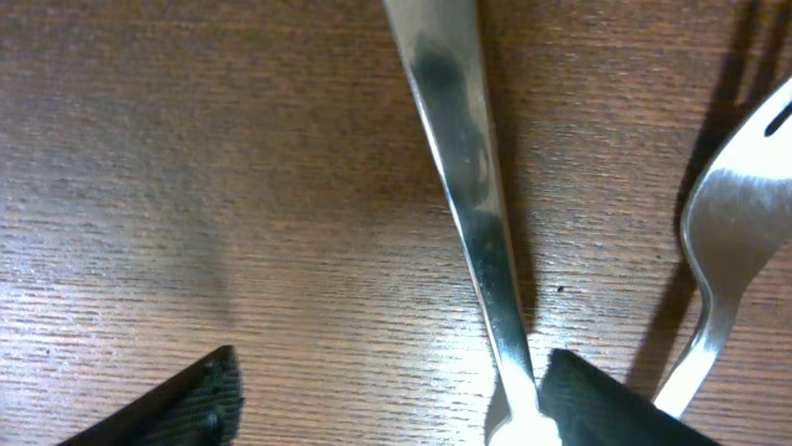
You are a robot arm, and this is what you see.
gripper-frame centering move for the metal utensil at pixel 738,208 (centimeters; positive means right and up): (7.8, 3.6)
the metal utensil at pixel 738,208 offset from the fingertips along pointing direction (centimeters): 1.2
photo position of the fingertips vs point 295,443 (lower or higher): higher
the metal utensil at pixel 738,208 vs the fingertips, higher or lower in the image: higher
